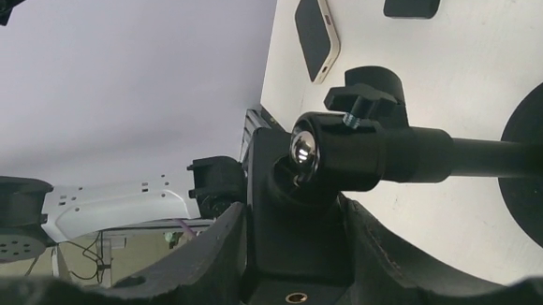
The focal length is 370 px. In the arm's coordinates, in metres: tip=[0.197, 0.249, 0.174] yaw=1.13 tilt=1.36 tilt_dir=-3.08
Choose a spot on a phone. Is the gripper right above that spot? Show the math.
Phone: pixel (319, 40)
Where the gripper would land: (539, 209)
Error right in the image ≈ -0.271 m
Error up in the image ≈ 0.232 m
Image right, in the arm's axes = (cos(yaw), sin(yaw)) = (cos(1.13), sin(1.13)) = (0.427, 0.904)
Image up, in the arm's axes = (-sin(yaw), cos(yaw)) = (-0.904, 0.427)
Move = error right × image right + error up × image up = -0.271 × (0.427, 0.904) + 0.232 × (-0.904, 0.427) = (-0.325, -0.146) m
Goal = tip + move = (0.197, 0.249) + (-0.325, -0.146) = (-0.128, 0.103) m
Distance to move = √((-0.325)² + (-0.146)²) = 0.356 m
Lined up (within 0.02 m)? 0.356 ≥ 0.02, so no
